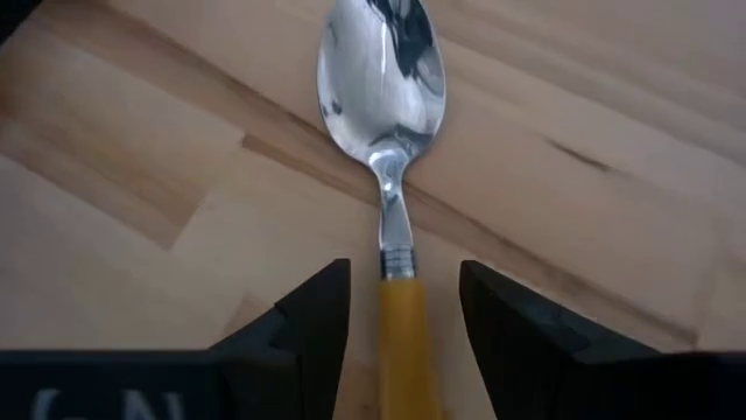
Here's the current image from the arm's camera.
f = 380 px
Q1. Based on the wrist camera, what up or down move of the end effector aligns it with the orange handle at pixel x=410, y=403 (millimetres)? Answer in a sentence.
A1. The up/down move of the end effector in its own frame that lines it up with the orange handle is 31 millimetres down.

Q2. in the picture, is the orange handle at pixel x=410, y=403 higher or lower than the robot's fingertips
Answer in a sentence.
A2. In the picture, the orange handle at pixel x=410, y=403 appears lower than the robot's fingertips.

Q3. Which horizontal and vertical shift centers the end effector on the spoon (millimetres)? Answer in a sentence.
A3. The gripper is lined up with the spoon once it moves 8 millimetres left and 54 millimetres up.

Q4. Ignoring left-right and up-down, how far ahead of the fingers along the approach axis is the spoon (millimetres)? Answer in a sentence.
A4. In the gripper's forward direction, the gap from the tips to the spoon measures 35 millimetres.

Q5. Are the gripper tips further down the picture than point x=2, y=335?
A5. No.

